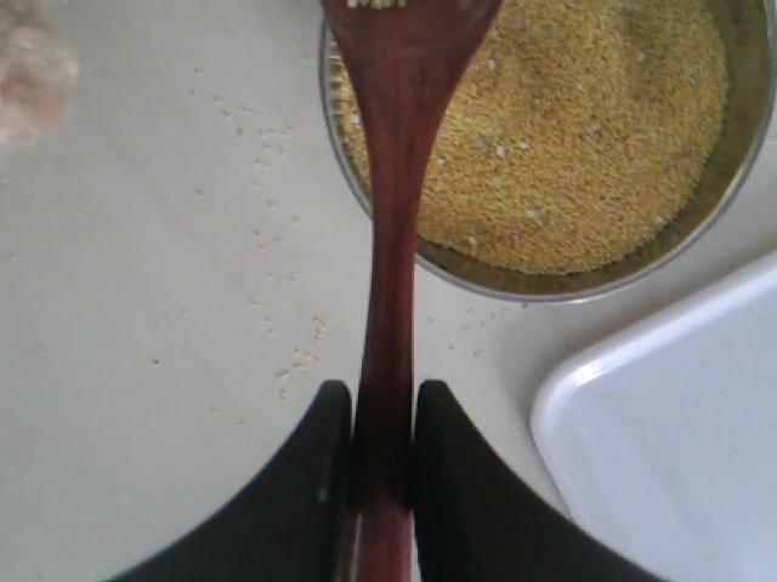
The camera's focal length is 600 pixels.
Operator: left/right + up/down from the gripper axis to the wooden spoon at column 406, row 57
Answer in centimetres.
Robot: 0.5 cm to the right, then 6.9 cm up
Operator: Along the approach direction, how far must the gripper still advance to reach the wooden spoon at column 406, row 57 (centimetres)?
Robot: 1.5 cm
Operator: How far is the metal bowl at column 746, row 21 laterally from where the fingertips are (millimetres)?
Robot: 111 mm to the right
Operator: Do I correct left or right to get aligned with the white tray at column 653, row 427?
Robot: Right
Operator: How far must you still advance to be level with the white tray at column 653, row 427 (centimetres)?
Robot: 13.0 cm
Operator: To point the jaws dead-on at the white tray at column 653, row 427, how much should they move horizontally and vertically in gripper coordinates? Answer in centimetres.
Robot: 12.5 cm to the right, then 9.4 cm down
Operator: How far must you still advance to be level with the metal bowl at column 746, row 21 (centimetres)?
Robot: 9.5 cm
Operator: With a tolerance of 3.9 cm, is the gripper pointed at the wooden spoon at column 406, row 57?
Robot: No
